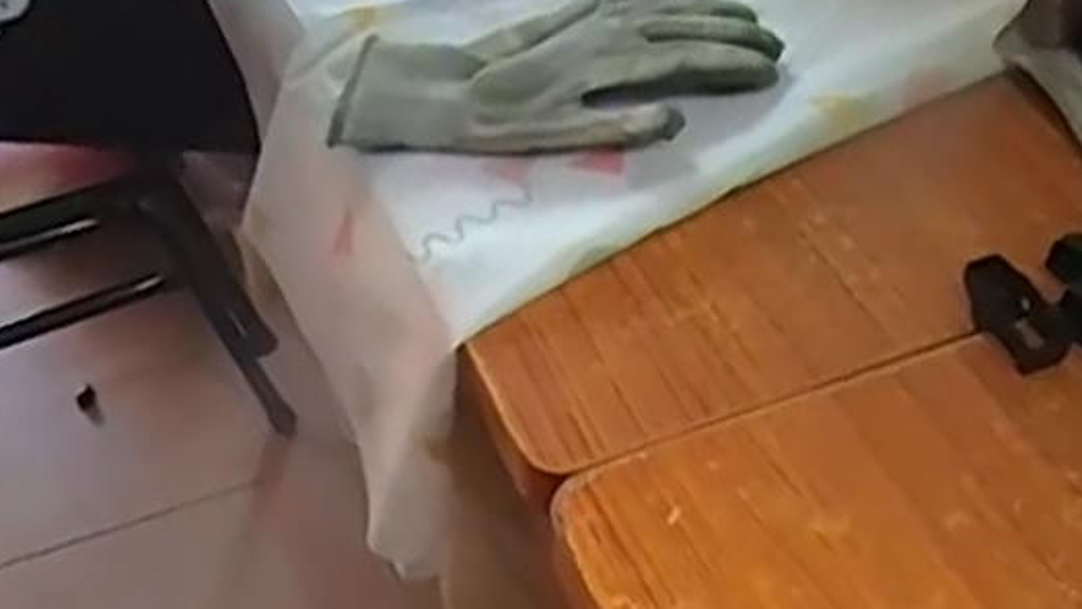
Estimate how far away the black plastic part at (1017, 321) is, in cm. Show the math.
Endpoints: (965, 265), (1061, 361)
True size ≈ 5.5 cm
Size in the image = √((1061 - 965)² + (361 - 265)²) = 136 px
Focal length ≈ 1330 px
Depth = focal length × true size / size in the image = 1330 × 5.5 / 136 = 53.8 cm
